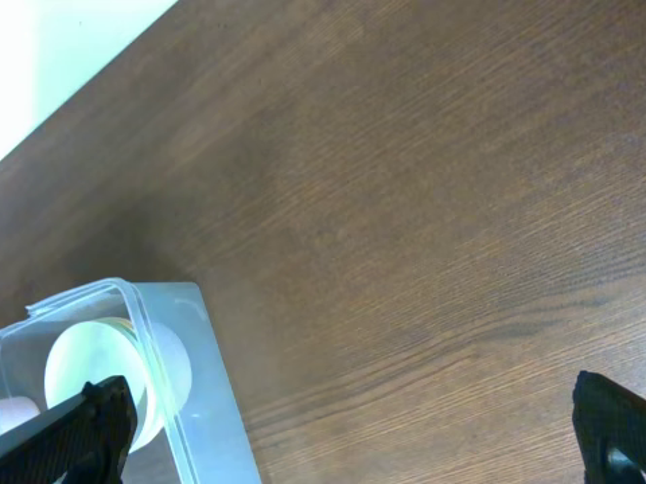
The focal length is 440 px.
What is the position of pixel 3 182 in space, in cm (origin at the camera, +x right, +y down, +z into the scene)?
(-38.1, -7.2, 53.6)

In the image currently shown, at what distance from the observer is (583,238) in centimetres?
30.1

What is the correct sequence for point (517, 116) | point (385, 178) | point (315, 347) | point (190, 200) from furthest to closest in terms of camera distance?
point (190, 200)
point (315, 347)
point (385, 178)
point (517, 116)

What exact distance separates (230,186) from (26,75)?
246 mm

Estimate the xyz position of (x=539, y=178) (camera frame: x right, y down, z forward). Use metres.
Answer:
(0.159, -0.047, 0.312)

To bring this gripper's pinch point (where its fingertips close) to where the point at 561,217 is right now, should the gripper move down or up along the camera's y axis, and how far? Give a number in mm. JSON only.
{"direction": "up", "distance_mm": 52}

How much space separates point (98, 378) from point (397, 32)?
0.388 m

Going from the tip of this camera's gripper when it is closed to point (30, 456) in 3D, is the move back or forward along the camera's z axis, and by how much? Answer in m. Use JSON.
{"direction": "back", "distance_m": 0.027}

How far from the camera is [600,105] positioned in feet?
0.972

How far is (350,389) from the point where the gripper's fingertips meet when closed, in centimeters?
28.8

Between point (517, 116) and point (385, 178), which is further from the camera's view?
point (385, 178)

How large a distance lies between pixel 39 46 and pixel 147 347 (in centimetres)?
31.8

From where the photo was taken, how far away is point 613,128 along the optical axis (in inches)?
11.55

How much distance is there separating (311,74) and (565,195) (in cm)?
23.0

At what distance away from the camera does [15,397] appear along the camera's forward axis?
0.402 metres

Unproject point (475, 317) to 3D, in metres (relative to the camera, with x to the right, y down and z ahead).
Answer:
(0.117, 0.058, 0.329)

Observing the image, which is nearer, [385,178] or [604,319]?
[604,319]

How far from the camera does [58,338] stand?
393 mm

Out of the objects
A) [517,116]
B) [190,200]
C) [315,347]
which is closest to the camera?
[517,116]

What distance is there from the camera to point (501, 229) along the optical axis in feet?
1.056

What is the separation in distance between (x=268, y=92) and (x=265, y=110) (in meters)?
0.017

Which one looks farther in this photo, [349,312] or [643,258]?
[349,312]

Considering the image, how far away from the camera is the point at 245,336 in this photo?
0.407m

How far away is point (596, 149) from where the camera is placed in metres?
0.297

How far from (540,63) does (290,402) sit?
0.342 metres

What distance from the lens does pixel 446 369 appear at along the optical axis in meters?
0.338

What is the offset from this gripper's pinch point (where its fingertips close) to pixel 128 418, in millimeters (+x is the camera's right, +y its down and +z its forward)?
(-46, 4, 1)
